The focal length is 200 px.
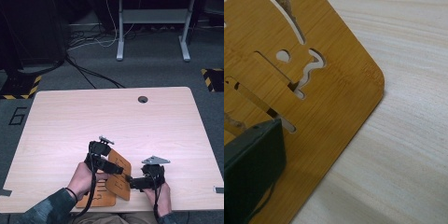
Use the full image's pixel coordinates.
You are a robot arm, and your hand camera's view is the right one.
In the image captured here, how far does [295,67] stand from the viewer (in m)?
0.09

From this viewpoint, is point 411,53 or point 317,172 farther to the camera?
point 411,53

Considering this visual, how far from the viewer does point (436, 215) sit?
86mm

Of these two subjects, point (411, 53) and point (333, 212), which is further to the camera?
point (411, 53)

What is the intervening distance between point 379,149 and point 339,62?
0.05 metres

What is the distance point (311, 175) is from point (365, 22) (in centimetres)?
13.0

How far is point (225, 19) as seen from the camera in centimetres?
7.6

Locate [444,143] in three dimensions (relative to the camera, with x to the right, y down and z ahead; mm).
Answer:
(57, 16, 99)

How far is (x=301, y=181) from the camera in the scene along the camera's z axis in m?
0.09

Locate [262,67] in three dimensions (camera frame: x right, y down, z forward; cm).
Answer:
(-2.8, -1.7, 8.2)

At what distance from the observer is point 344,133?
102 mm

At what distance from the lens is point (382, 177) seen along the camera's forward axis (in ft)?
0.33

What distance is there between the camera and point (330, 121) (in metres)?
0.10

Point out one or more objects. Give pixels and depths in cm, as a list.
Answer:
- panel (320, 93): 9.3 cm

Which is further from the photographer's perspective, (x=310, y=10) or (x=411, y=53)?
(x=411, y=53)

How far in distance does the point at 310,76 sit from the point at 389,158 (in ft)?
0.19

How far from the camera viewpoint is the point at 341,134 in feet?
0.33

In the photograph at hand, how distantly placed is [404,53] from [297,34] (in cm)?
8.1
